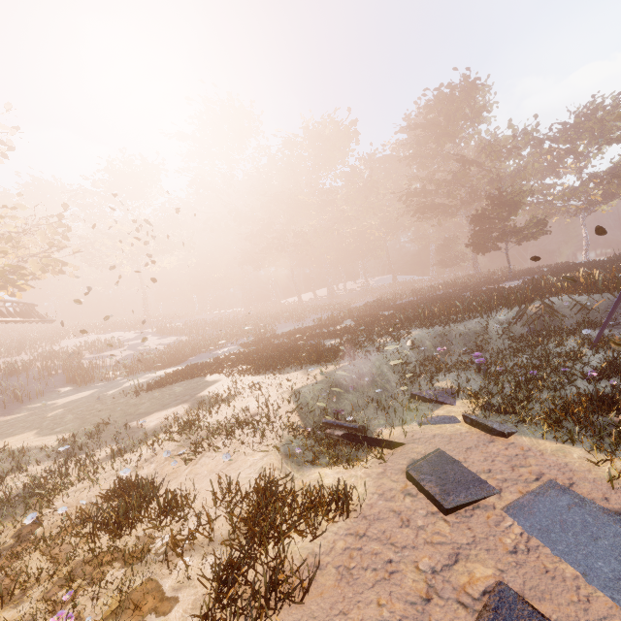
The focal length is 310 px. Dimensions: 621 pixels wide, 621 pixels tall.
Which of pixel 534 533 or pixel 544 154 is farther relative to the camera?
pixel 544 154

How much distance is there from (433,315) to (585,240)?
1708 inches

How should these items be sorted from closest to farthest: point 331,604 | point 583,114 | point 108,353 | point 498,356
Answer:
point 331,604
point 498,356
point 108,353
point 583,114

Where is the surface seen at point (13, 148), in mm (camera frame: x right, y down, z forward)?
(-21326, -11585, 22266)

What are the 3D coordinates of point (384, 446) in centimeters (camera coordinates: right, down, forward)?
(173, 317, 722)

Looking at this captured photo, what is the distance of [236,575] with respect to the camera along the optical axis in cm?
399

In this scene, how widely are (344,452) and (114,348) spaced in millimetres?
35323

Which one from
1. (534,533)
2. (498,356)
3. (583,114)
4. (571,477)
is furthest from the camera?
(583,114)

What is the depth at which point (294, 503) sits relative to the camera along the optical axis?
18.6ft

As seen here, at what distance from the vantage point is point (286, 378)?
11789 millimetres

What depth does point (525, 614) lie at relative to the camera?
3238 millimetres

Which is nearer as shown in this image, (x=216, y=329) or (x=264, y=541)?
(x=264, y=541)

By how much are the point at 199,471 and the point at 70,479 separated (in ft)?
11.1

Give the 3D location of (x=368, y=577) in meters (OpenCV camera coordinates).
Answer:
(0.79, 3.64, 4.22)

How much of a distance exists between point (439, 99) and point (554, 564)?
5085 cm

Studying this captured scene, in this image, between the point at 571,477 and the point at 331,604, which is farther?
the point at 571,477

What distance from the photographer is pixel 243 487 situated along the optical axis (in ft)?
21.6

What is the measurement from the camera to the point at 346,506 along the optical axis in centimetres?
536

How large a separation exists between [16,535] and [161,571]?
451 cm

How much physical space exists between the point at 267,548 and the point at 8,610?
4.08 metres

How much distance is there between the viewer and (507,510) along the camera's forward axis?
4781mm

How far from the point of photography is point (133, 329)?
46.9 meters

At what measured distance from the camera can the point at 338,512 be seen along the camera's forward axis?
5258 mm
